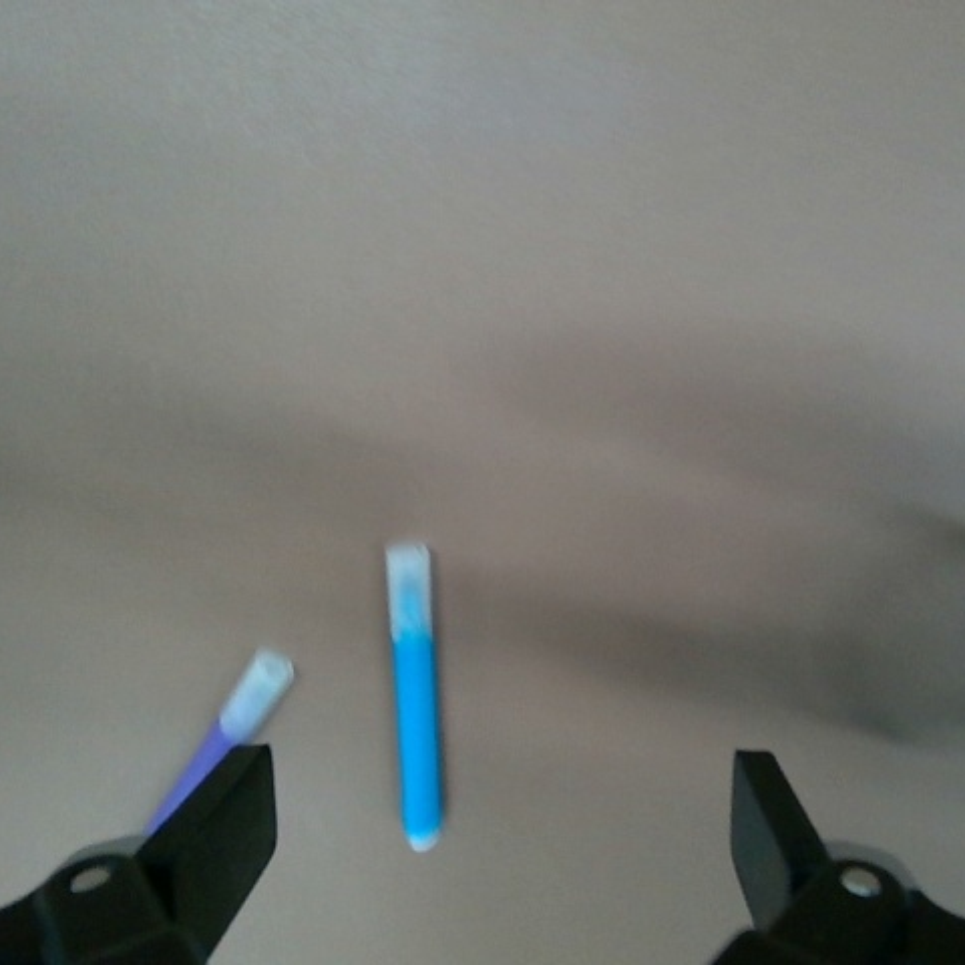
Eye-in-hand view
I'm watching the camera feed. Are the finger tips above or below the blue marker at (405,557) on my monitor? below
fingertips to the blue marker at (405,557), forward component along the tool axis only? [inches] 4.9in
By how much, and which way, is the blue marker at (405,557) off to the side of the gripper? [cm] left by 4.6cm
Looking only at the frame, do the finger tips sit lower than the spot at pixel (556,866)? no
